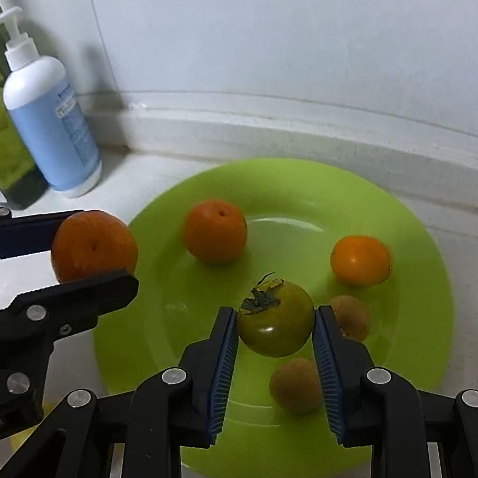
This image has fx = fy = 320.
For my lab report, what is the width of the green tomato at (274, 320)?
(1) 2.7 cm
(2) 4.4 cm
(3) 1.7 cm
1
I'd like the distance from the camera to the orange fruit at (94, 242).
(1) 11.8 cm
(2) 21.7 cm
1
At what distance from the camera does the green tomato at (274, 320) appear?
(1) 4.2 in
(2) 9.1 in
1
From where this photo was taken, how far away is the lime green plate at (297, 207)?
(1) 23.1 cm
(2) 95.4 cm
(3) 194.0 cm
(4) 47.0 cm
1
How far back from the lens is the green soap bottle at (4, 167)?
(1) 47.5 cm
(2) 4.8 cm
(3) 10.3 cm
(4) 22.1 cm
4
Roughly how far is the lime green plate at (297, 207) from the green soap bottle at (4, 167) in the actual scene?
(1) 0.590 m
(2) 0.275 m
2
